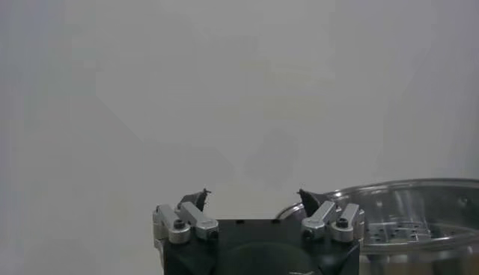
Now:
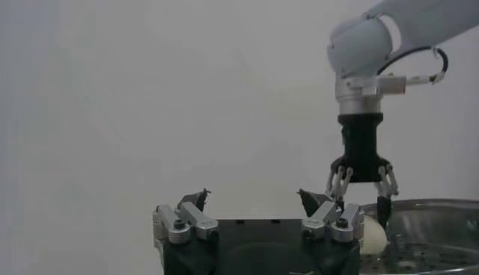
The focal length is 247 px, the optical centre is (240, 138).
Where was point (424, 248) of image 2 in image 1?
[416, 226]
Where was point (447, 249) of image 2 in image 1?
[437, 226]
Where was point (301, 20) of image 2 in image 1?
[299, 0]
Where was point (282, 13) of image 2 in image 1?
out of view
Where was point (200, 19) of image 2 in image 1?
out of view
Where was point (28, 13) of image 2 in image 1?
out of view
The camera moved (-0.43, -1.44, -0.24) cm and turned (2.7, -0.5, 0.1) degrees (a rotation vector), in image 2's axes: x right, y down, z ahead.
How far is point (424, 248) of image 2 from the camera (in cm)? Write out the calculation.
Same point in image 1: (416, 226)
Lens distortion: small
With the camera's turn undone = (416, 226) rotated by (-2.7, 0.5, -0.1) degrees = (423, 240)
Shift in y = 240 - 248 = -8 px, too small to triangulate
Estimated depth: about 39.6 cm
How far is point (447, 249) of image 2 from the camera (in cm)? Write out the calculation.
Same point in image 1: (437, 226)
Lens distortion: small
With the camera's turn undone = (437, 226) rotated by (-2.7, 0.5, -0.1) degrees = (444, 240)
Shift in y = 240 - 249 = -9 px, too small to triangulate
Estimated depth: about 37.8 cm
